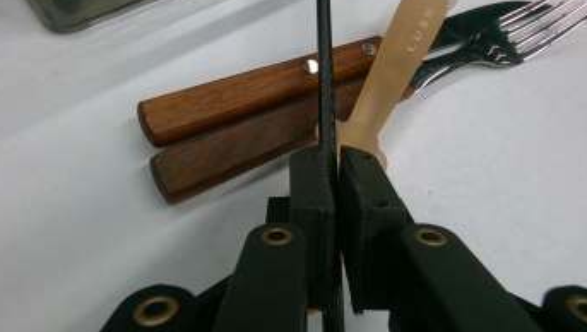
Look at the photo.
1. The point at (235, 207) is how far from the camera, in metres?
Approximately 0.12 m
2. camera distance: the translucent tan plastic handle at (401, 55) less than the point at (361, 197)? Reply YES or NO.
NO
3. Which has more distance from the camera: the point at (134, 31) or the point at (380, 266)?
The point at (134, 31)
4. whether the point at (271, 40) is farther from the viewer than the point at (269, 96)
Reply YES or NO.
YES
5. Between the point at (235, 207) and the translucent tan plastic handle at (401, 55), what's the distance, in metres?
Approximately 0.08 m
